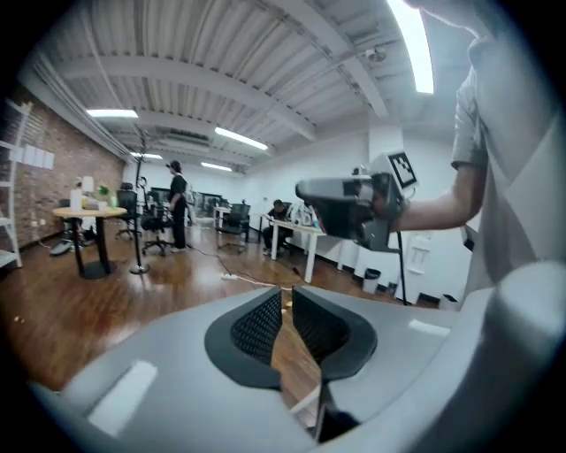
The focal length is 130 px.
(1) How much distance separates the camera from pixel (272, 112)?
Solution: 202cm
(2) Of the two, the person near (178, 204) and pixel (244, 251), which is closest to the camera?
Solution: the person near (178, 204)
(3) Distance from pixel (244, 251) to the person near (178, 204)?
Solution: 156cm
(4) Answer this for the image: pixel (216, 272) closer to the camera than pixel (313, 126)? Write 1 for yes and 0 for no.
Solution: 1
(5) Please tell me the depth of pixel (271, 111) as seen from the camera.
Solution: 199cm
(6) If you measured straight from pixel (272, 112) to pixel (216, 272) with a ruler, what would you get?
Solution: 282cm
